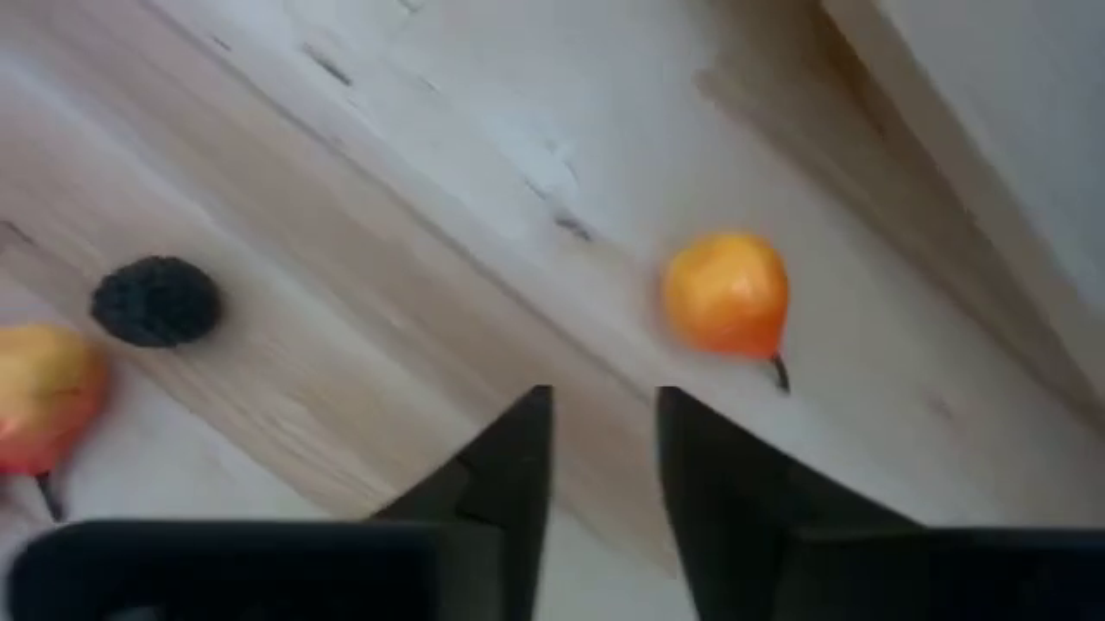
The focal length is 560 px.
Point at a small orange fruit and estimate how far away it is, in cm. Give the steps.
Location: (729, 295)
Edges: (663, 312), (786, 312)
Span in pixels = 786 - 663 = 123 px
Real span ~ 2.9 cm
Depth = focal length * real span / span in pixels = 560 * 2.9 / 123 = 13.2 cm
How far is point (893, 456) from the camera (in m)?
0.161
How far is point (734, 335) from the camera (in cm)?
13.4
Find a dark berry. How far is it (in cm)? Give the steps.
Location: (156, 297)
Edges: (156, 256), (156, 347)
Span in pixels = 347 - 256 = 91 px
Real span ~ 2.2 cm
Depth = focal length * real span / span in pixels = 560 * 2.2 / 91 = 13.5 cm
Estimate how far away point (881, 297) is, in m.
0.160
